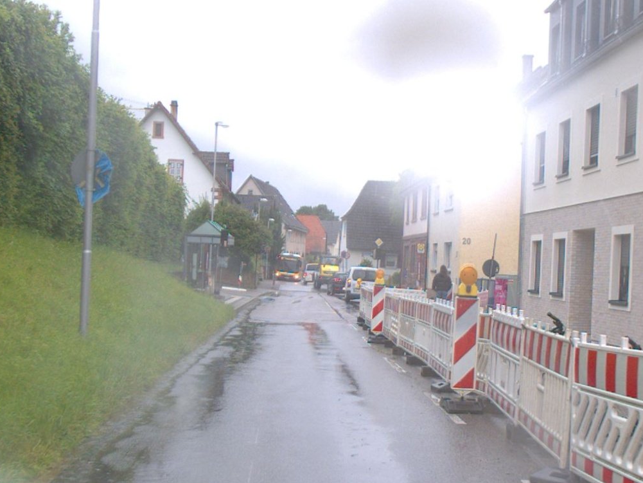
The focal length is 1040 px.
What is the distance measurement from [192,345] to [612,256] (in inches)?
357

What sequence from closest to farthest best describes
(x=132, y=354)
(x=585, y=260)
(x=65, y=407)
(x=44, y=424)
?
(x=44, y=424) < (x=65, y=407) < (x=132, y=354) < (x=585, y=260)

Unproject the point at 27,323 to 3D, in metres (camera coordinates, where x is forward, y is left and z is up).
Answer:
(12.99, 3.69, -0.98)

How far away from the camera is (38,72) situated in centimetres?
2037

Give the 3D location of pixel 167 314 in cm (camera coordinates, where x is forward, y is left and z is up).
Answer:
(2342, 347, -157)

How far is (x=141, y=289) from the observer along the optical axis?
2525cm

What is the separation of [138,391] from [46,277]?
231 inches

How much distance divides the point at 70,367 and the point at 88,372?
600 millimetres

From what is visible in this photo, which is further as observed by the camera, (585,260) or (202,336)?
(585,260)

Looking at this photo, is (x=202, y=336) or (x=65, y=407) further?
(x=202, y=336)

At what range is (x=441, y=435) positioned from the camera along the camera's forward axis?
1015cm

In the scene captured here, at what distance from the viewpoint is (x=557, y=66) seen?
29.3 metres

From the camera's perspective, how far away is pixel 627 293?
855 inches

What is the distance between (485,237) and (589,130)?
22.7 meters

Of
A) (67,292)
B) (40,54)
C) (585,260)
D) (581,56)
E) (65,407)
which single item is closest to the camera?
(65,407)

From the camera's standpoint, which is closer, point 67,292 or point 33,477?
point 33,477

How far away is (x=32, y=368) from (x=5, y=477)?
359cm

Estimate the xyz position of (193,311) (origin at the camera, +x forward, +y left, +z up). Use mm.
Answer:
(27147, 3359, -1751)

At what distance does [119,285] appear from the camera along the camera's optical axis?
22731 millimetres

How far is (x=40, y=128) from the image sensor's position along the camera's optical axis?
69.4 ft

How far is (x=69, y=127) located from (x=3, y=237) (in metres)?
4.89

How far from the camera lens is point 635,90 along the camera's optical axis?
21.5 meters

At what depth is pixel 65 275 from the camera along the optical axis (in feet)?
64.0
